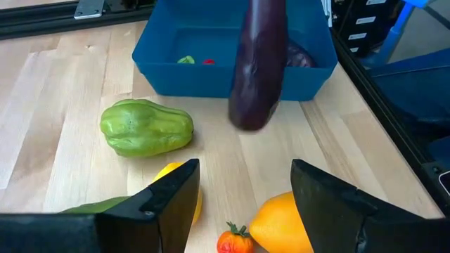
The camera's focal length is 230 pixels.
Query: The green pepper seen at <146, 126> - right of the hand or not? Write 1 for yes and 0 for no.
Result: 0
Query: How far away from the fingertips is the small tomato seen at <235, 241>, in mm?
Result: I estimate 120 mm.
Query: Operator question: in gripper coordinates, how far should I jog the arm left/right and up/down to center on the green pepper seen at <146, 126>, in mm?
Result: The gripper should go 98 mm left and 26 mm down.
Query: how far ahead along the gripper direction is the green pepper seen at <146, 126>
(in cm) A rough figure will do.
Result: 14 cm or so.
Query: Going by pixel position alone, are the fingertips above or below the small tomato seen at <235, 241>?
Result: In the photo, the fingertips are above the small tomato seen at <235, 241>.
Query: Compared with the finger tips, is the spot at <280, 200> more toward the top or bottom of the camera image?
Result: The spot at <280, 200> is closer to the bottom edge than the finger tips.
